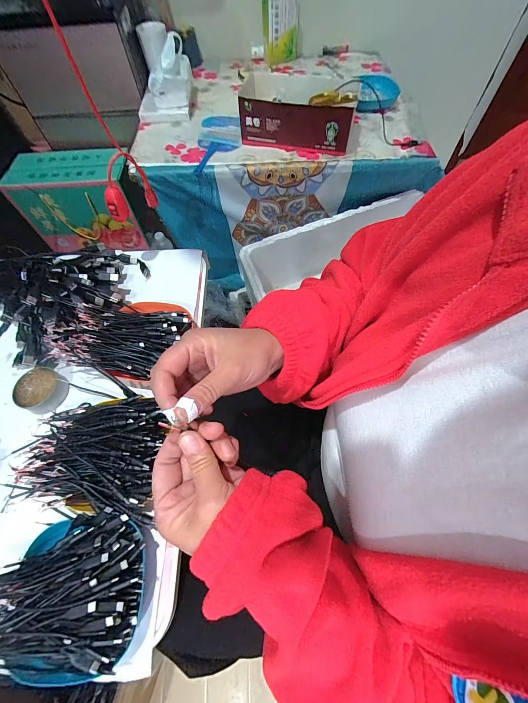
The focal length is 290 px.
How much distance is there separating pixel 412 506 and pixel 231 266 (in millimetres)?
869

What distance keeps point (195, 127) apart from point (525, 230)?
0.802 m

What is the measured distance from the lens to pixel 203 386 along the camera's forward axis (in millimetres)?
232

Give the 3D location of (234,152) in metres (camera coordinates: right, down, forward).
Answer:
(-0.070, -0.472, 0.689)

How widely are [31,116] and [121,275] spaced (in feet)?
2.069

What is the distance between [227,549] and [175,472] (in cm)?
7.5

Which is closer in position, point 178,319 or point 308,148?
point 178,319

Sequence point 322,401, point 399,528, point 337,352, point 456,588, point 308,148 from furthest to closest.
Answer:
point 308,148
point 337,352
point 322,401
point 399,528
point 456,588

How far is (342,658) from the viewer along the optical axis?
0.197m

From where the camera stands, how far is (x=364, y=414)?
0.874ft

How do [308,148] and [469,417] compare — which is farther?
[308,148]

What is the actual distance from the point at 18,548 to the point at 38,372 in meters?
0.226

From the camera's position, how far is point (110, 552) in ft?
1.030

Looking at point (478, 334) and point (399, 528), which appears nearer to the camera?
point (478, 334)

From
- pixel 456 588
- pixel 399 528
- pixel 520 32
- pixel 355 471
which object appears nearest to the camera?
pixel 456 588

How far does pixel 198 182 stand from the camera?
2.228 feet

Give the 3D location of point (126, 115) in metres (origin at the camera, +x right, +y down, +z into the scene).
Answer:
(-0.363, -0.625, 0.768)

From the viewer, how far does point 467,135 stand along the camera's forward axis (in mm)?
1343

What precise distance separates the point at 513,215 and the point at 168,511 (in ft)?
0.964

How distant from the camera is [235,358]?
0.248 m

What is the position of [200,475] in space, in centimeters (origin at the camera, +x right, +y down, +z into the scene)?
(-4.7, 9.3, 21.6)

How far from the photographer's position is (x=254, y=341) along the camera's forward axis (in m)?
0.267

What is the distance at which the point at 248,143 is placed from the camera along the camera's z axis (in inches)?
27.23
